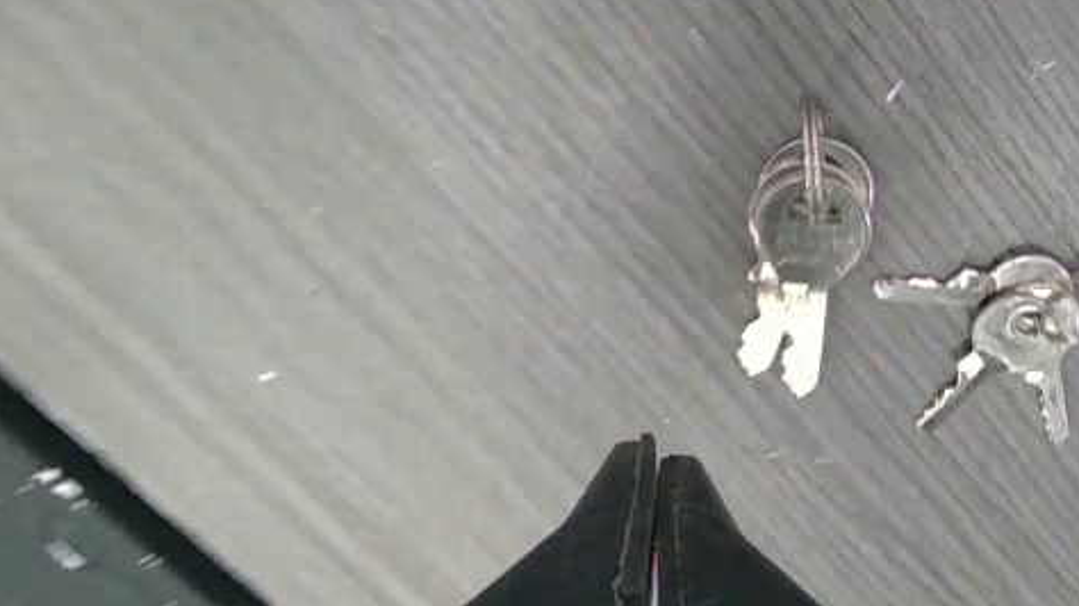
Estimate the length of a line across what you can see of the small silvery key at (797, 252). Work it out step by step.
Real size ≈ 4.5 cm
Edges: (753, 374), (839, 141)
Size in pixels = √((839 − 753)² + (374 − 141)²) = 248 px
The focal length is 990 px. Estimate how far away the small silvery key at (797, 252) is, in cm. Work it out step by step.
Distance from the camera = focal length × real size ÷ size in pixels = 990 × 4.5 ÷ 248 = 18.0 cm
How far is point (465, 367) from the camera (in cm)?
18.9
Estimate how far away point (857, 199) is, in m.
0.165
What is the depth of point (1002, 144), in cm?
15.7
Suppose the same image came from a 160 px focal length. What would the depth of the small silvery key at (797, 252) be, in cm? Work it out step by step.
Distance from the camera = focal length × real size ÷ size in pixels = 160 × 4.5 ÷ 248 = 2.9 cm
